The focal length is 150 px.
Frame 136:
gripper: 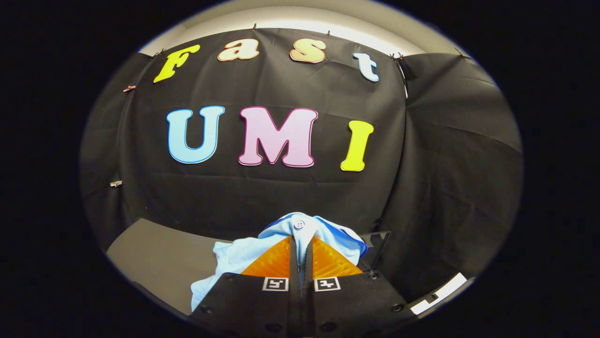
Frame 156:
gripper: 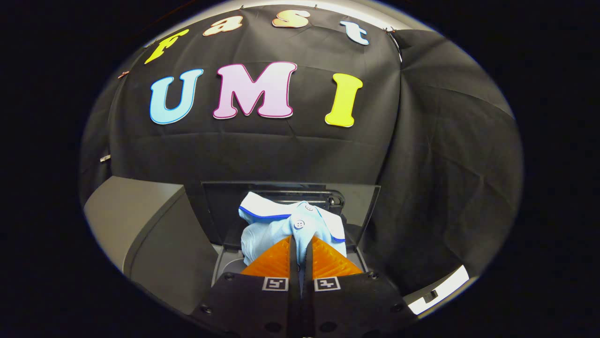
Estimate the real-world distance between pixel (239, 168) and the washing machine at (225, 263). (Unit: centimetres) 47.4
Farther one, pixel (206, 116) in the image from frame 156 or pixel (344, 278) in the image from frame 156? pixel (206, 116) in the image from frame 156
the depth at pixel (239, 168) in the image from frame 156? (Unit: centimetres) 66.4
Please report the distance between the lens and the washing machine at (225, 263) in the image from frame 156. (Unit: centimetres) 32.4
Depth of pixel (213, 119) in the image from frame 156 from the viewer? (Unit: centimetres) 54.3
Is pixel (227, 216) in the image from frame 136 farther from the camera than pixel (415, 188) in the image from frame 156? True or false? True.
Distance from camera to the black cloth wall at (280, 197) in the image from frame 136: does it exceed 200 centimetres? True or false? False.
